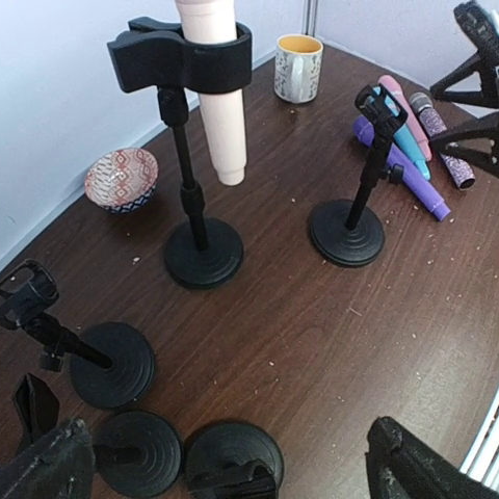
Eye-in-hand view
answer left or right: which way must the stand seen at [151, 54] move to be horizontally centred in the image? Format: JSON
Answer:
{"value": "right"}
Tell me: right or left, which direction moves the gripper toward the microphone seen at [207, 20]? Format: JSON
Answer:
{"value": "left"}
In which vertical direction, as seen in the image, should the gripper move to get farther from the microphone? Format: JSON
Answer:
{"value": "down"}
